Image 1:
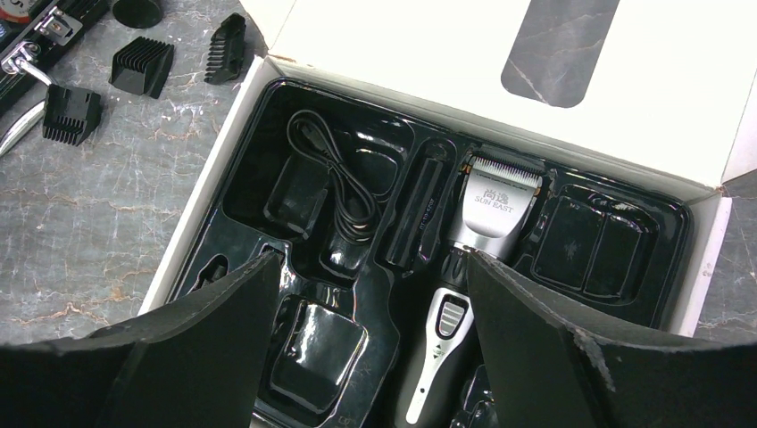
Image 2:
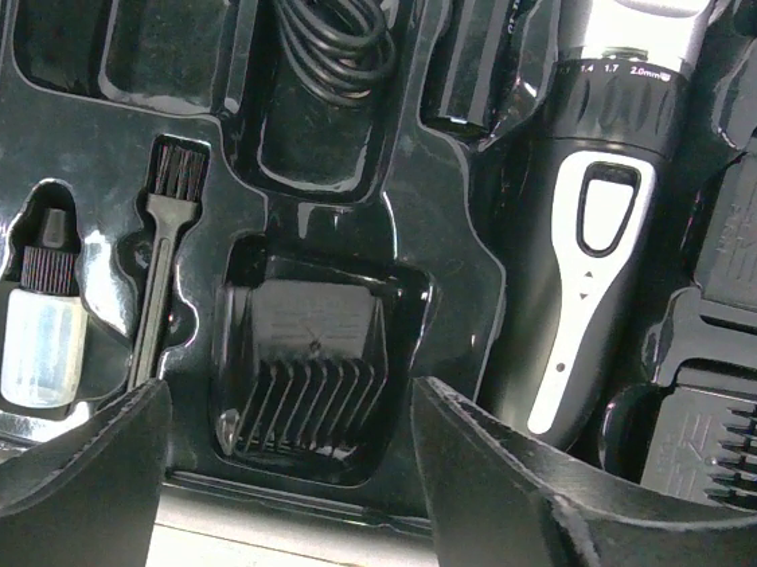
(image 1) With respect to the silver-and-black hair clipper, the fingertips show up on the left side of the frame.
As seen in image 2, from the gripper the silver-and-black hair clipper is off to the right.
